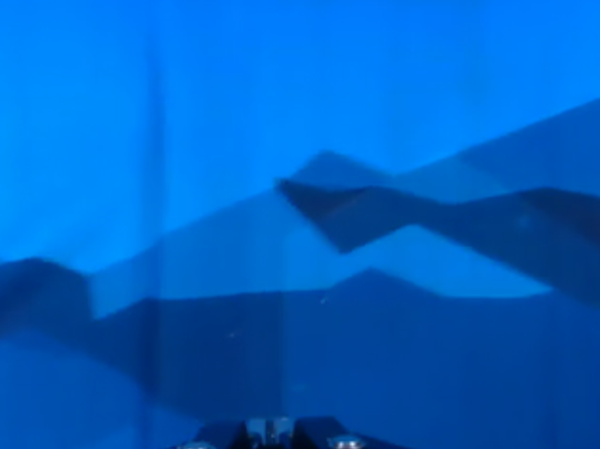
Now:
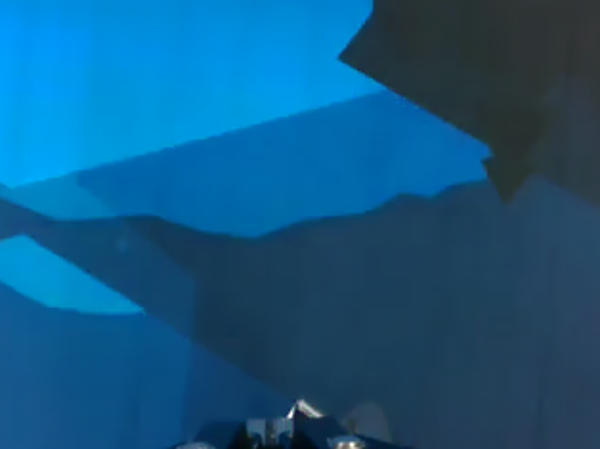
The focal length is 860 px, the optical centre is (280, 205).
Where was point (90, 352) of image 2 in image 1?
[501, 338]
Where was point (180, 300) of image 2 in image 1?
[590, 274]
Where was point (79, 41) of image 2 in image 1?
[449, 14]
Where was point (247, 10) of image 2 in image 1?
out of view
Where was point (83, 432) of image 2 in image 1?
[504, 423]
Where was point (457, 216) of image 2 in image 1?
out of view
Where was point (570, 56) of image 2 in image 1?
out of view
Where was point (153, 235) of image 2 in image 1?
[553, 209]
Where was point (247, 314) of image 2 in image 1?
out of view
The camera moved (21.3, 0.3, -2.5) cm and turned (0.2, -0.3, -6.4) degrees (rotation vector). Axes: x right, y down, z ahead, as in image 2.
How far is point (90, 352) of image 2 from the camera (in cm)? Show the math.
In image 1: (501, 338)
Lens distortion: small
Corrected for the turn = (501, 338) rotated by (-0.2, 0.3, 6.4) degrees = (490, 365)
Parallax in x = 490 - 90 = 400 px
Pixels from centre = 490 - 280 = 210 px
Depth = (focal length × move right - pixels from centre × move ahead) / parallax = (860 × 21.3 - 210 × (-2.5)) / 400 = (18318 - (-525)) / 400 = 18843 / 400 = 47.1 cm
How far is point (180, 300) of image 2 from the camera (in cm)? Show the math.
In image 1: (590, 274)
Lens distortion: small
Corrected for the turn = (590, 274) rotated by (-0.2, 0.3, 6.4) degrees = (585, 312)
Parallax in x = 585 - 180 = 405 px
Pixels from centre = 585 - 280 = 305 px
Depth = (focal length × move right - pixels from centre × move ahead) / parallax = (860 × 21.3 - 305 × (-2.5)) / 405 = (18318 - (-762.5)) / 405 = 19080.5 / 405 = 47.1 cm
